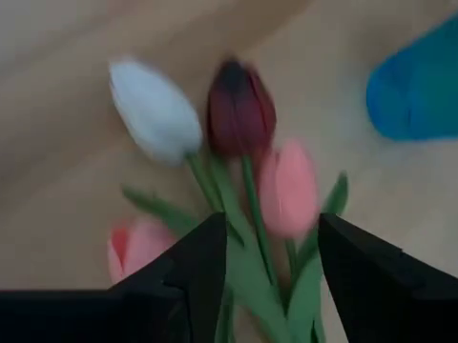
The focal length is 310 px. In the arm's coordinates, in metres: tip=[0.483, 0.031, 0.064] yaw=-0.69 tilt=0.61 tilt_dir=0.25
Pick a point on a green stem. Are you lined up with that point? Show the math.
Green stem: at (211, 194)
Where the gripper would land if lowered vertically: (232, 224)
Error right in the image: about -0.010 m
Error up in the image: about 0.015 m
Image right, in the arm's axes = (cos(yaw), sin(yaw)) = (cos(-0.69), sin(-0.69)) = (0.771, -0.637)
Image up, in the arm's axes = (-sin(yaw), cos(yaw)) = (0.637, 0.771)
Move = error right * image right + error up * image up = -0.010 * (0.771, -0.637) + 0.015 * (0.637, 0.771) = (0.002, 0.018) m
New position = tip + move = (0.483, 0.031) + (0.002, 0.018) = (0.485, 0.049) m
Distance to move = sqrt(0.002^2 + 0.018^2) = 0.018 m
Lined up (within 0.02 m)? 0.018 < 0.02, so yes
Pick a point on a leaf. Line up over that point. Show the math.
Leaf: at (179, 220)
Where the gripper would land if lowered vertically: (232, 224)
Error right in the image: about -0.025 m
Error up in the image: about 0.002 m
Image right, in the arm's axes = (cos(yaw), sin(yaw)) = (cos(-0.69), sin(-0.69)) = (0.771, -0.637)
Image up, in the arm's axes = (-sin(yaw), cos(yaw)) = (0.637, 0.771)
Move = error right * image right + error up * image up = -0.025 * (0.771, -0.637) + 0.002 * (0.637, 0.771) = (-0.018, 0.017) m
New position = tip + move = (0.483, 0.031) + (-0.018, 0.017) = (0.465, 0.048) m
Distance to move = sqrt((-0.018)^2 + 0.017^2) = 0.025 m
Lined up already (within 0.02 m)? 0.025 >= 0.02, so no
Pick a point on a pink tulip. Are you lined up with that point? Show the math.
Pink tulip: at (287, 179)
Where the gripper would land if lowered vertically: (232, 224)
Error right in the image: about 0.024 m
Error up in the image: about 0.023 m
Image right, in the arm's axes = (cos(yaw), sin(yaw)) = (cos(-0.69), sin(-0.69)) = (0.771, -0.637)
Image up, in the arm's axes = (-sin(yaw), cos(yaw)) = (0.637, 0.771)
Move = error right * image right + error up * image up = 0.024 * (0.771, -0.637) + 0.023 * (0.637, 0.771) = (0.033, 0.002) m
New position = tip + move = (0.483, 0.031) + (0.033, 0.002) = (0.516, 0.033) m
Distance to move = sqrt(0.033^2 + 0.002^2) = 0.033 m
Lined up (within 0.02 m)? 0.033 >= 0.02, so no
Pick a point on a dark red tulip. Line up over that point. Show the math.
Dark red tulip: at (240, 104)
Where the gripper would land if lowered vertically: (232, 224)
Error right in the image: about -0.001 m
Error up in the image: about 0.056 m
Image right, in the arm's axes = (cos(yaw), sin(yaw)) = (cos(-0.69), sin(-0.69)) = (0.771, -0.637)
Image up, in the arm's axes = (-sin(yaw), cos(yaw)) = (0.637, 0.771)
Move = error right * image right + error up * image up = -0.001 * (0.771, -0.637) + 0.056 * (0.637, 0.771) = (0.035, 0.044) m
New position = tip + move = (0.483, 0.031) + (0.035, 0.044) = (0.518, 0.075) m
Distance to move = sqrt(0.035^2 + 0.044^2) = 0.056 m
Lined up already (within 0.02 m)? 0.056 >= 0.02, so no
